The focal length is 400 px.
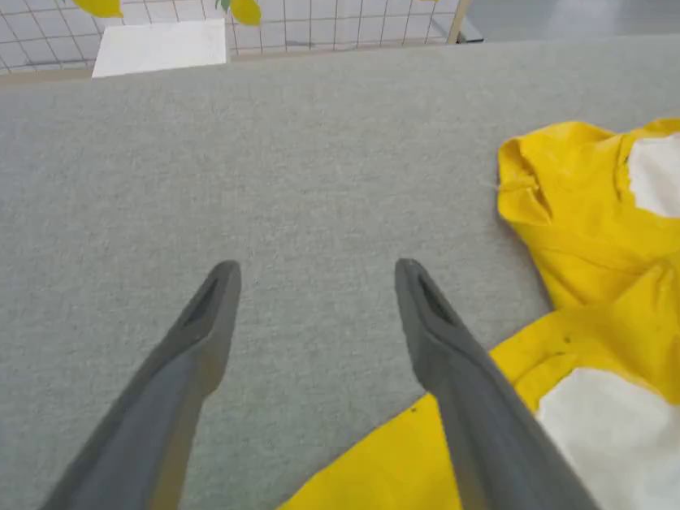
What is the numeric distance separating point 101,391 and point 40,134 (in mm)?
181

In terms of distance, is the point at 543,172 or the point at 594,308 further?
the point at 543,172

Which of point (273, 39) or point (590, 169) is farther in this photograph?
point (273, 39)

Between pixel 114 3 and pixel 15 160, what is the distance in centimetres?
59.0

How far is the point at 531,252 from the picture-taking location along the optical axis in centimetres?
20.3

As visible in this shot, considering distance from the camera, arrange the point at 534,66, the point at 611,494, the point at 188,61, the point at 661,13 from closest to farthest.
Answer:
1. the point at 611,494
2. the point at 534,66
3. the point at 188,61
4. the point at 661,13

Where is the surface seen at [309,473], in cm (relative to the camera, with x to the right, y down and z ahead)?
(-1.2, 8.3, 15.1)

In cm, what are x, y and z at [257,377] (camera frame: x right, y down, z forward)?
(-3.5, 5.1, 16.5)

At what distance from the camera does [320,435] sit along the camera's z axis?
0.157 m

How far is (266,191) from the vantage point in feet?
0.709

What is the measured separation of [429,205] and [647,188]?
0.123 m

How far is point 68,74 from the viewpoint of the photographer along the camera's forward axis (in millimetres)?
711

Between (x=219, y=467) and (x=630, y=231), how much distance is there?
0.724 feet

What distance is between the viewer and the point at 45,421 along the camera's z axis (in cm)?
14.8

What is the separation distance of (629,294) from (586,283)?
20 mm

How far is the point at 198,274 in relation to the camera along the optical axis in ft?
0.611

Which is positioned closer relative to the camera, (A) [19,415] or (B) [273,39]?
(A) [19,415]

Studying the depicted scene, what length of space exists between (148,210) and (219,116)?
0.282 ft

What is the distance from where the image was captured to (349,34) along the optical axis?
775 mm

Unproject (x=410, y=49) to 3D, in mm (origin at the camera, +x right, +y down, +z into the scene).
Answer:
(55, -163, 313)

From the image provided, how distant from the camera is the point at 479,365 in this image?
0.075 meters

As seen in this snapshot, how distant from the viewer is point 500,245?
209 millimetres

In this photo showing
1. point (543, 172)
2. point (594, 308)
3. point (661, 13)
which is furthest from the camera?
point (661, 13)
